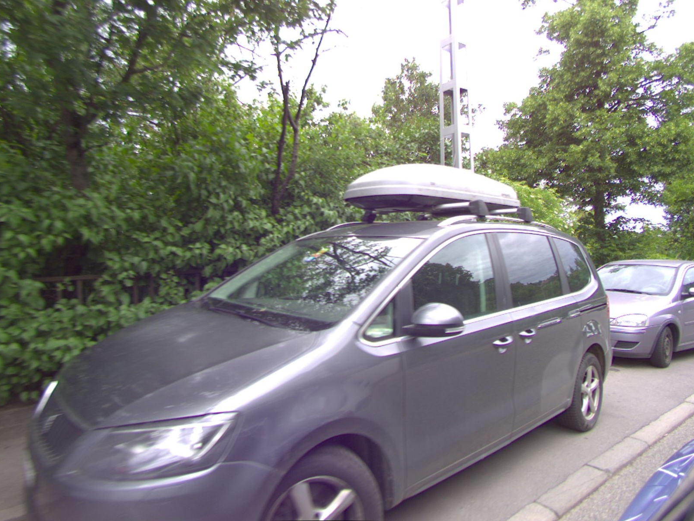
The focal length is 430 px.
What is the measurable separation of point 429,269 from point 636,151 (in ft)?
47.1

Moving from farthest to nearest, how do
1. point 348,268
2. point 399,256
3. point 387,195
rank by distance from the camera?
point 348,268 → point 387,195 → point 399,256

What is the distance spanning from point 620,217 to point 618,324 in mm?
10773

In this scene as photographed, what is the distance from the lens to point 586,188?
14.1 meters

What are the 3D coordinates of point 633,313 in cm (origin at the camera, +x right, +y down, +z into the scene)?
(383, 68, 596)

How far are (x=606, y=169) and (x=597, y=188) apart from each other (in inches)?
25.2

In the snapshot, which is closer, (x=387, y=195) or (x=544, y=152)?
(x=387, y=195)

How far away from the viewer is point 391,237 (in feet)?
9.19

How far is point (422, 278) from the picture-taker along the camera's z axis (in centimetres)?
286

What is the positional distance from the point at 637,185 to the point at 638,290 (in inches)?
463

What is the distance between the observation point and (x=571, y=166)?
15.8 m

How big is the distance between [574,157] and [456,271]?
1332cm

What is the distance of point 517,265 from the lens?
299cm

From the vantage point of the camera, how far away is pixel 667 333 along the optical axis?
586 cm

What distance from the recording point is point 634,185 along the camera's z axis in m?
16.6

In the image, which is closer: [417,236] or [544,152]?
[417,236]

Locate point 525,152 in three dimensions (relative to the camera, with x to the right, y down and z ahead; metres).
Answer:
(6.52, -3.82, 16.08)

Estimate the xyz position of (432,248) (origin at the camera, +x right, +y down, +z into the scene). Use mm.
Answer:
(488, -66, 2482)

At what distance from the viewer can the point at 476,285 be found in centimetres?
288

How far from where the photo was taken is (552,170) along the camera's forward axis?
15329 mm

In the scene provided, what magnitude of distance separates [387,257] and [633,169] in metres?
15.0

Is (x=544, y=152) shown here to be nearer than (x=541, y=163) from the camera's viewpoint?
No

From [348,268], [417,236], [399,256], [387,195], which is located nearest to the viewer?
[399,256]
